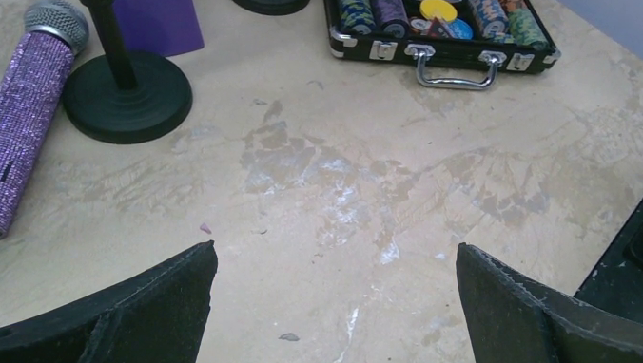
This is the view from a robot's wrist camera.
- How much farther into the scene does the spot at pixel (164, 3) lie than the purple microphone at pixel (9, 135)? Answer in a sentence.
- My estimate is 0.076 m.
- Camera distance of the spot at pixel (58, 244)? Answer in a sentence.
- I'd say 0.326 m.
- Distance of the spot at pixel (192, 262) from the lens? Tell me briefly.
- Somewhere near 0.127 m.
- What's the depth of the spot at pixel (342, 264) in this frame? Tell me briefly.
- 0.345 m from the camera.
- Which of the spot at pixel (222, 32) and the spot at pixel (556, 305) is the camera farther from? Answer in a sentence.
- The spot at pixel (222, 32) is farther.
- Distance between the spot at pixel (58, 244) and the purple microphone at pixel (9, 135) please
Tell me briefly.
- 0.092 m or so.
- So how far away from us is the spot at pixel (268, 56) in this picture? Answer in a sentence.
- It's 0.471 m away.
